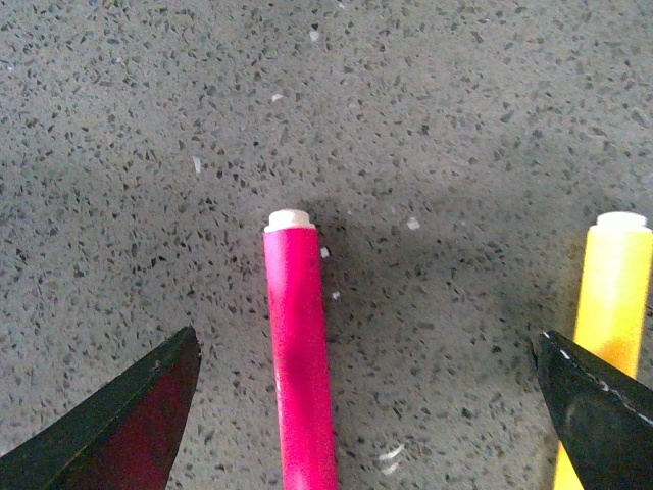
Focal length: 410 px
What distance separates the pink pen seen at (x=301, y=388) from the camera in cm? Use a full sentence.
Along the camera's viewing axis, the pink pen seen at (x=301, y=388) is 11.2cm out.
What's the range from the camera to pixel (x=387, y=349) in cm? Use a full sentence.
The camera is separated from pixel (x=387, y=349) by 12.3cm.
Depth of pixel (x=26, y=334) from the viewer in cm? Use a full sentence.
Pixel (x=26, y=334) appears at a camera distance of 13.0cm.
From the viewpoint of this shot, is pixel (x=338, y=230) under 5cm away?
no
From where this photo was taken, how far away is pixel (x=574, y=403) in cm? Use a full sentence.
The distance from the camera to pixel (x=574, y=403) is 8.3cm.
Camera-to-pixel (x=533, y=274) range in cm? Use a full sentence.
Along the camera's viewing axis, pixel (x=533, y=274) is 12.0cm out.
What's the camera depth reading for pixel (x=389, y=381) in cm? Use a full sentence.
The scene depth at pixel (x=389, y=381) is 12.3cm.
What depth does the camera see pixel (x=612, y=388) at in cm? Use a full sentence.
The scene depth at pixel (x=612, y=388) is 7.5cm.
